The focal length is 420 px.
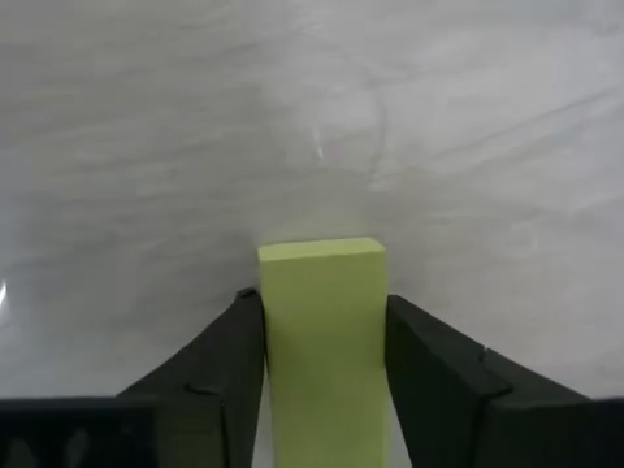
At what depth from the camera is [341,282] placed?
0.311 feet

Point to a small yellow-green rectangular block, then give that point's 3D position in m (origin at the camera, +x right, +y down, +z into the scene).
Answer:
(321, 319), at (0.002, 0.019, 0.095)

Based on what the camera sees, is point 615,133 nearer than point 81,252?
No

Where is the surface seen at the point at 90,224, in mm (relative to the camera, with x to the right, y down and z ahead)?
(-51, -2, 93)

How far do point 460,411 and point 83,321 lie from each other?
0.084 m

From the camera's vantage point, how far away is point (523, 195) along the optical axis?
11.5 cm

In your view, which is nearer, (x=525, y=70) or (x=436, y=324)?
(x=436, y=324)

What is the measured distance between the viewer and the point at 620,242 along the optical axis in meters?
0.126

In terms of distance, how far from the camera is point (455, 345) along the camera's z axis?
77 millimetres

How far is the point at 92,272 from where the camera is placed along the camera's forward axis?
9.5cm

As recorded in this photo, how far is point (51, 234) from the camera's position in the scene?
0.091 m

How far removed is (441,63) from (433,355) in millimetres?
69

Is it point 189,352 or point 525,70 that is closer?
point 189,352

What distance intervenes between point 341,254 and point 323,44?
4.8cm

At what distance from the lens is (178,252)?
9.8cm

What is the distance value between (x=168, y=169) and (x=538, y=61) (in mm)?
95

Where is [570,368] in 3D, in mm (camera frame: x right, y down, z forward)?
(78, 41, 132)

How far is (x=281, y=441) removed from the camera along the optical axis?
9.8 cm
